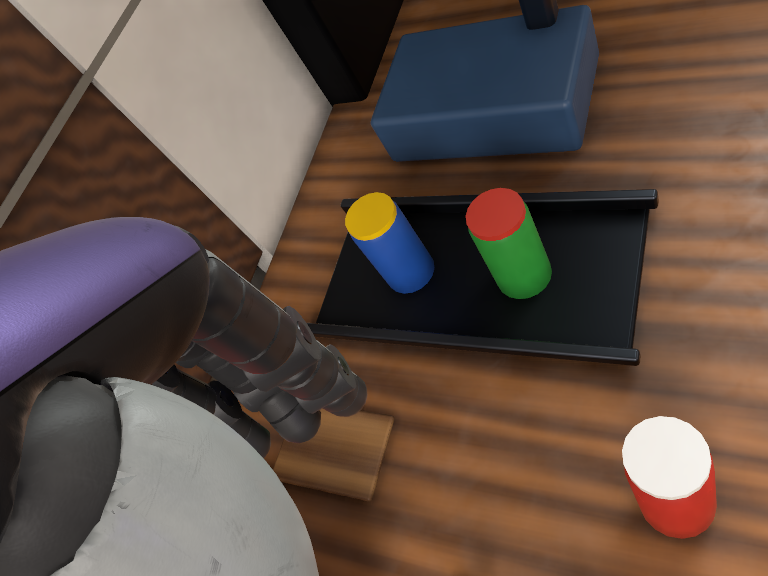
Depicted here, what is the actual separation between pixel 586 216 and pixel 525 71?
20.7 centimetres

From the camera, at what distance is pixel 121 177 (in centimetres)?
76.5

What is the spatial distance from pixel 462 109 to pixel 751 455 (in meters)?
0.514

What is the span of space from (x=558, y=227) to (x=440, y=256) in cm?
15.1

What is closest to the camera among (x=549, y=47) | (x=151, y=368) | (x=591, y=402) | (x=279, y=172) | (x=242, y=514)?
(x=242, y=514)

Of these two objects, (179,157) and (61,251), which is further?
(179,157)

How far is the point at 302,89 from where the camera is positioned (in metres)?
1.047

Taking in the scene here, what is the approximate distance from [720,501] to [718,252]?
0.264m

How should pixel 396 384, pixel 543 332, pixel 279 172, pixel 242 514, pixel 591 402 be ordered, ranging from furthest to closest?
pixel 279 172 → pixel 396 384 → pixel 543 332 → pixel 591 402 → pixel 242 514

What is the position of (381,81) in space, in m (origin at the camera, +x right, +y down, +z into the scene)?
(-0.004, -0.344, 1.094)

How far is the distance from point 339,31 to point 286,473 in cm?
65.6

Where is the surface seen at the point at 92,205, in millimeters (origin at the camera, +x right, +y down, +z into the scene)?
(-325, -92, 733)

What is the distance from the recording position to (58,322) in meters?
0.128

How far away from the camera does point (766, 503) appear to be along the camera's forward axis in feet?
1.885

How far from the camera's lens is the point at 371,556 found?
0.695m

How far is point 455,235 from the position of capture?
0.850m

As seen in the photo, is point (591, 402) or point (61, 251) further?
point (591, 402)

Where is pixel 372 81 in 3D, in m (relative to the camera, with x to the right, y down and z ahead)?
(-0.019, -0.346, 1.100)

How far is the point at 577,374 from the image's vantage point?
703mm

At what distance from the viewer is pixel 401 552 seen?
2.245 feet

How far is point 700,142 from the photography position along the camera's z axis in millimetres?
785

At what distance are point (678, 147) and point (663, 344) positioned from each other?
26.3 centimetres

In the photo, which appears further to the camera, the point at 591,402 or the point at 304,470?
the point at 304,470
